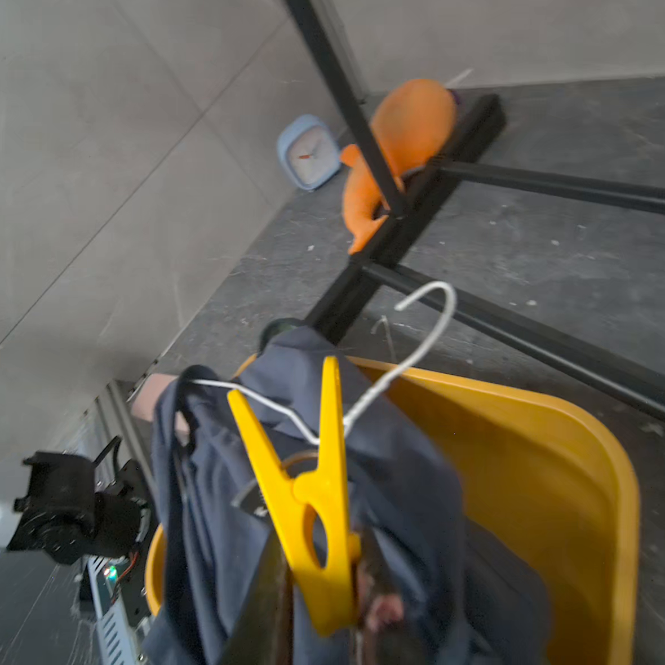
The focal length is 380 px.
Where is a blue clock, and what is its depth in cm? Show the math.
Position in the image: (309, 151)
Edge pixels: (284, 168), (332, 136)
Size in pixels = √((332 − 284)² + (168 − 136)²) = 58 px
True size ≈ 9.3 cm
Depth = focal length × true size / size in pixels = 380 × 9.3 / 58 = 60.9 cm
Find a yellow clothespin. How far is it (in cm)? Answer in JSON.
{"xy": [312, 494], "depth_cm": 8.8}
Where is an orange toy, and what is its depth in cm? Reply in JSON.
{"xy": [413, 119], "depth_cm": 47.9}
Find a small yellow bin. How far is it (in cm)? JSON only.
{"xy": [549, 483], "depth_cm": 27.7}
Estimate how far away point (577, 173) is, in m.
0.40
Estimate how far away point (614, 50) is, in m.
0.44
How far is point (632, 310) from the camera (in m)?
0.31
